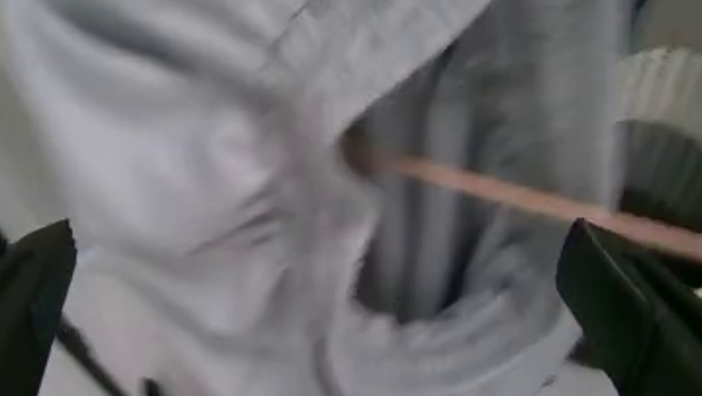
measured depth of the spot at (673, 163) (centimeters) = 135
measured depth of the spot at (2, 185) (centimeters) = 130
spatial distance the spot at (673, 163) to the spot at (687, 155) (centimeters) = 4
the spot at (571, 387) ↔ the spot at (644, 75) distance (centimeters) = 60
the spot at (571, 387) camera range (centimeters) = 127
